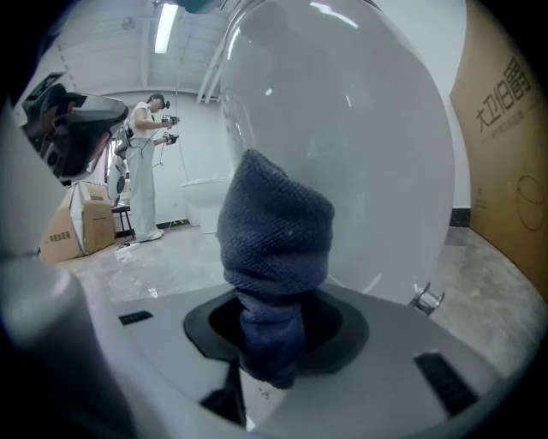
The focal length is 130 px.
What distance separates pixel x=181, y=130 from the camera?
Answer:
Approximately 1772 millimeters
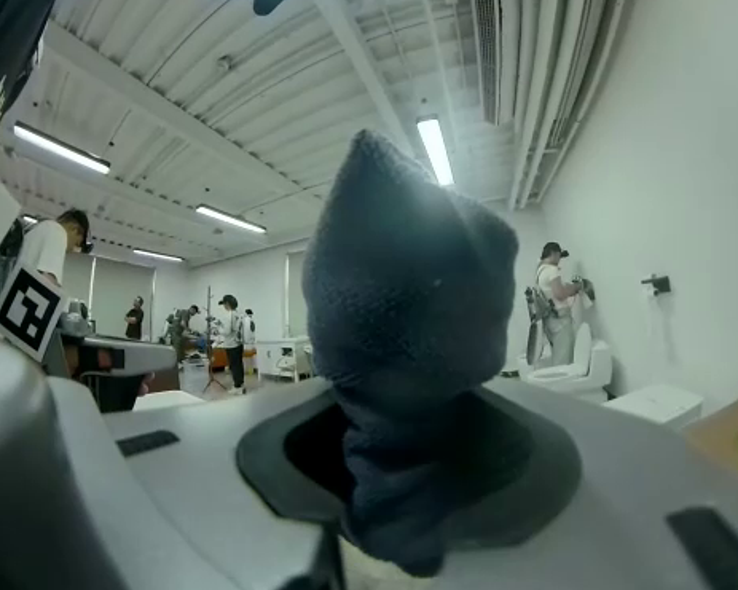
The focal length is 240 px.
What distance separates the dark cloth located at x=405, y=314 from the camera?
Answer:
Approximately 69 millimeters
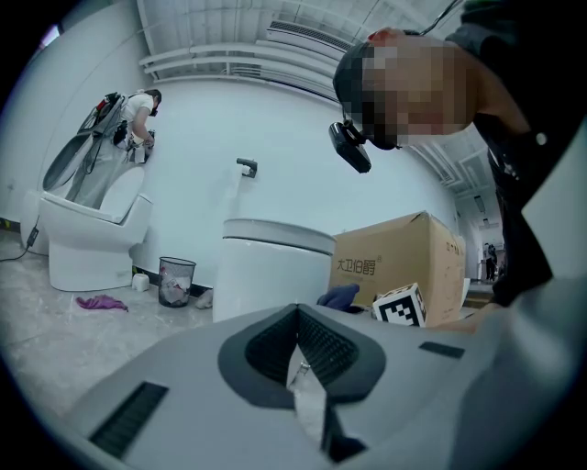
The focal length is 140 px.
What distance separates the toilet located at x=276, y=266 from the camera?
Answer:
Approximately 258 millimeters
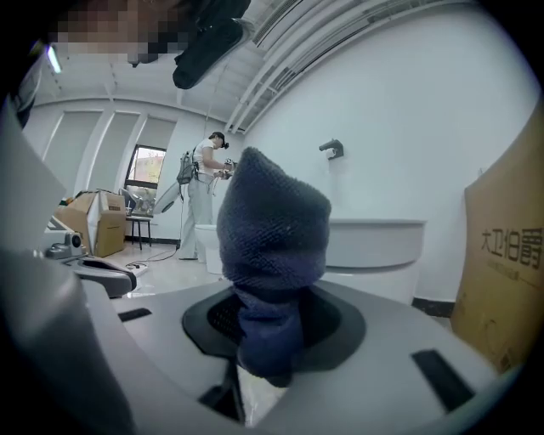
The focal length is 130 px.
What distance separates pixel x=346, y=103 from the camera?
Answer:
Approximately 801 millimeters
